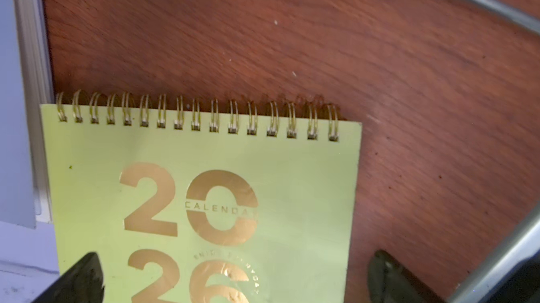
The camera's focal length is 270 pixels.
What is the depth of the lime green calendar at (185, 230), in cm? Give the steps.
True span ~ 14.7 cm
Opposite edges: (54, 223), (349, 239)
Span in pixels = sqrt((349 - 54)**2 + (239 - 223)**2) = 295 px
Depth = focal length * true span / span in pixels = 270 * 14.7 / 295 = 13.5 cm
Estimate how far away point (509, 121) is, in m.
0.110
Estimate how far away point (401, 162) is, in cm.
12.0
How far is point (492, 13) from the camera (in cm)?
10.2
